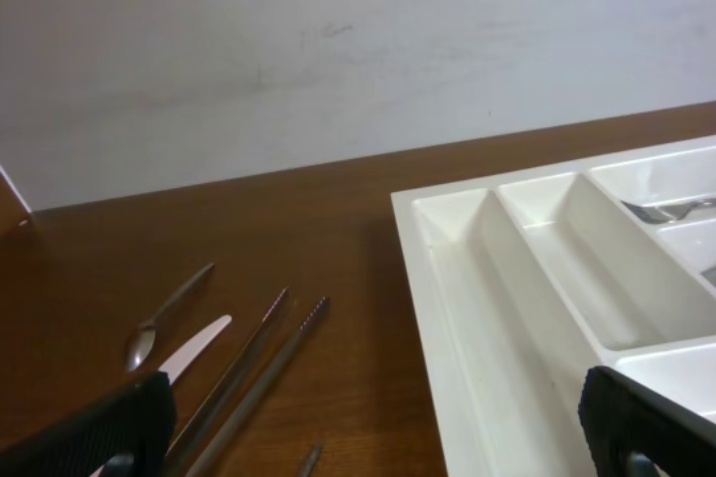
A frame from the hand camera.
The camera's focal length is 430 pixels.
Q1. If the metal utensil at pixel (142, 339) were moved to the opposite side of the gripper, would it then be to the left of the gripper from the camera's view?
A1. no

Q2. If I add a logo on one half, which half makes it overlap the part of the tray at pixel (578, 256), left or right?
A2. right

